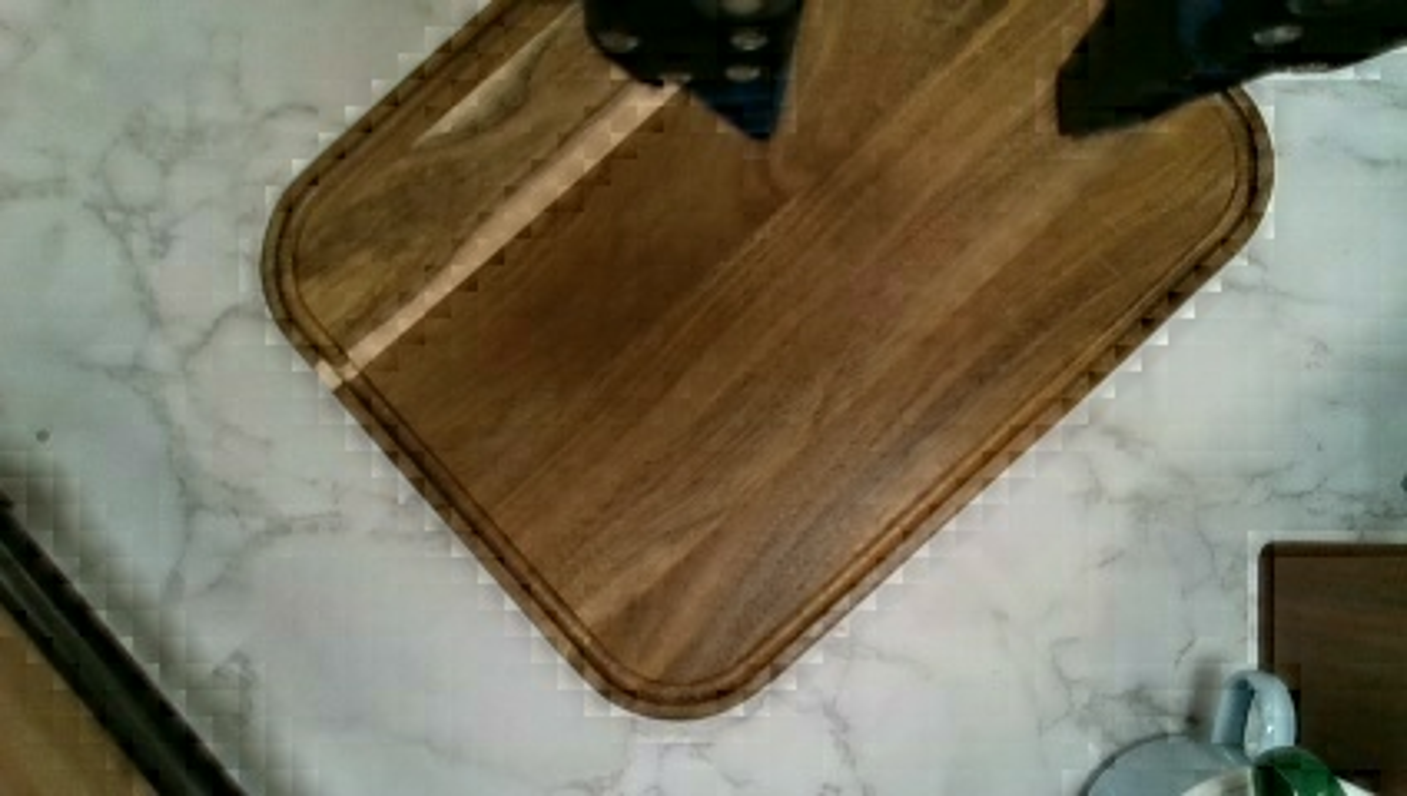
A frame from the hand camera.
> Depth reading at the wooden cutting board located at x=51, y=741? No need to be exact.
0.39 m, roughly.
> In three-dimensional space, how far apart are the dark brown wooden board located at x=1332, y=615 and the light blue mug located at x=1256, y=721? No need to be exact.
That's roughly 0.07 m.
